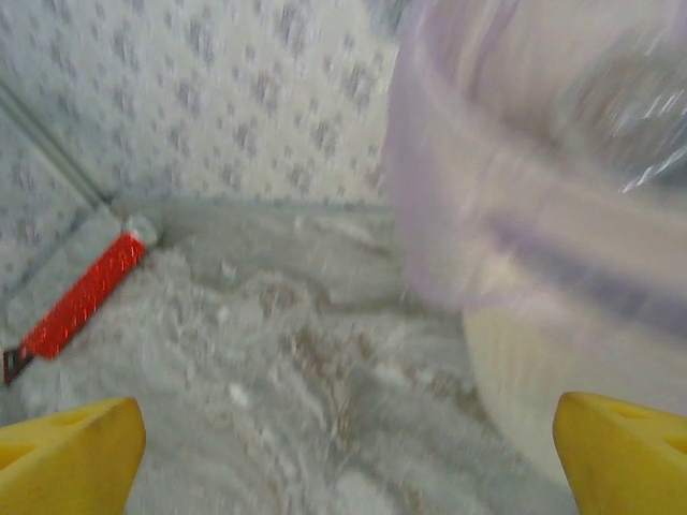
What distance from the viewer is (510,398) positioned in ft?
0.840

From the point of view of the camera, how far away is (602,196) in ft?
0.333

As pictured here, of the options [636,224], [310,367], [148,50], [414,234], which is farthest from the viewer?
[148,50]

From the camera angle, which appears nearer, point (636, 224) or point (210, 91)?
point (636, 224)

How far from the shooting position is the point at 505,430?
1.053 ft

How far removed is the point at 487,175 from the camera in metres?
0.125

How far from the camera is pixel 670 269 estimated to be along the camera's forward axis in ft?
0.331

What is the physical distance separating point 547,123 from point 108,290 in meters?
0.546

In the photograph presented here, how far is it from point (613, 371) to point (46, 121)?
31.65 inches

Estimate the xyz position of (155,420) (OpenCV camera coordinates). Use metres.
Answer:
(-0.195, 0.167, 0.427)

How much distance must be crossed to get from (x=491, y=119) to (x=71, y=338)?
54.6cm

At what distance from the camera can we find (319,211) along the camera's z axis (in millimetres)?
583

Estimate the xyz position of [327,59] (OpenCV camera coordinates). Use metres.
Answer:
(-0.018, -0.205, 0.431)

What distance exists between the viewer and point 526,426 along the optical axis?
0.265 meters

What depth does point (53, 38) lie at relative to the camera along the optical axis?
525 millimetres

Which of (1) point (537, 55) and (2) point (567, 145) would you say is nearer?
(1) point (537, 55)

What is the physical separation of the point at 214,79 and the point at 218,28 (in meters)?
0.066

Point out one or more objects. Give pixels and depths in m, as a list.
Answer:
- long red tube [86, 294]: 0.530 m
